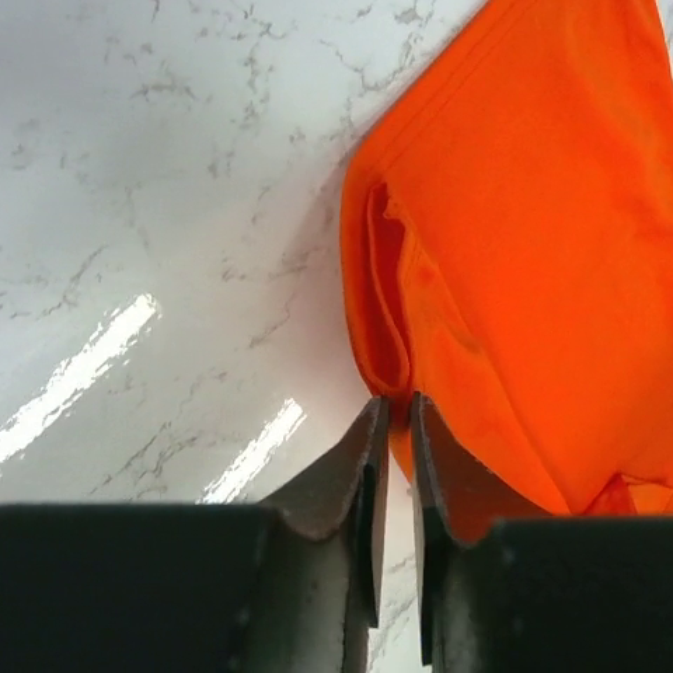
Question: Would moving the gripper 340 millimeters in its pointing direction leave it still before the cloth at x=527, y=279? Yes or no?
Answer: no

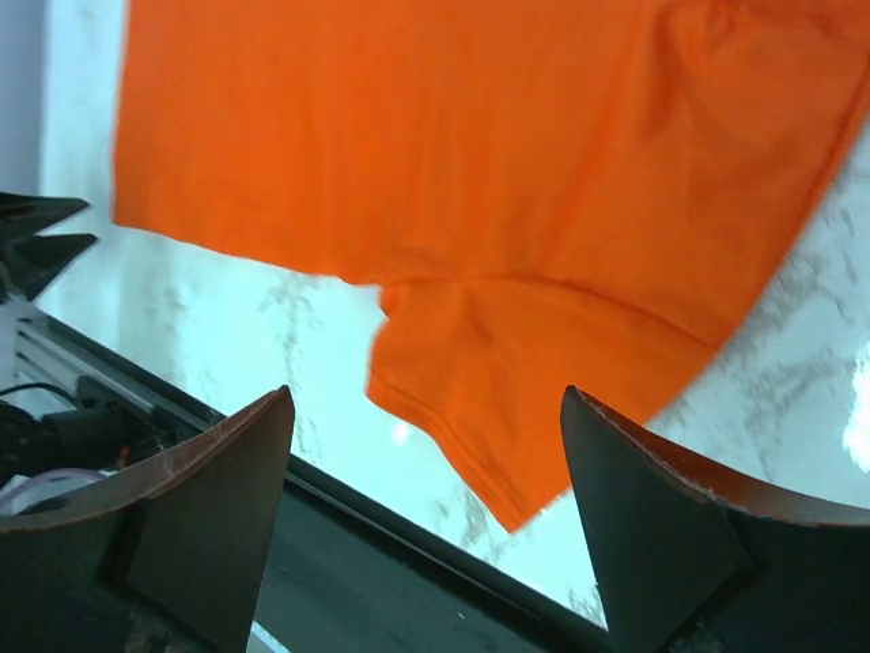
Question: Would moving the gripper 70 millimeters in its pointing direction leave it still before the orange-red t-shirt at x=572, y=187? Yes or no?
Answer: yes

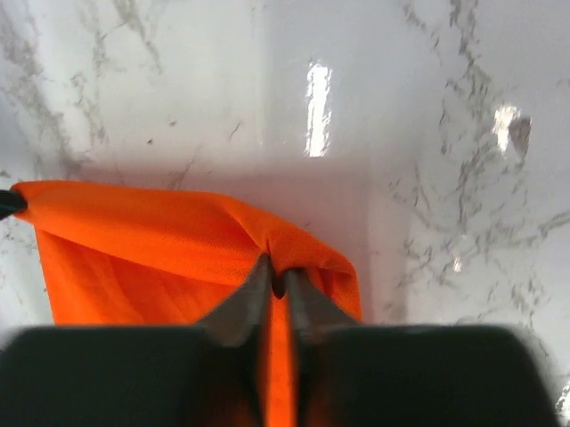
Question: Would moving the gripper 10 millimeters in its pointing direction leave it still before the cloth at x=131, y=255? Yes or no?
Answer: yes

